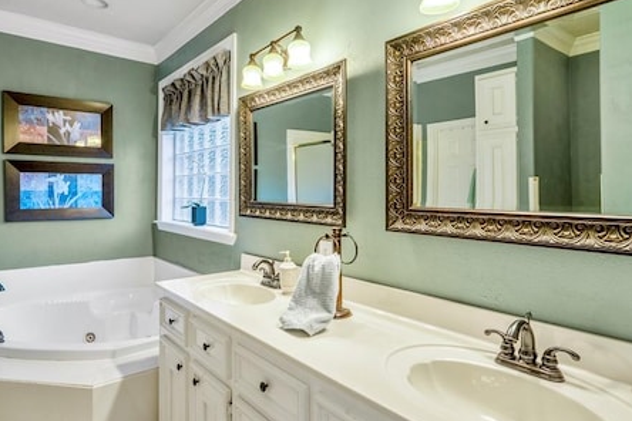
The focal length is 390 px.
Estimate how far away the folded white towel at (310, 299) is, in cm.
132.7
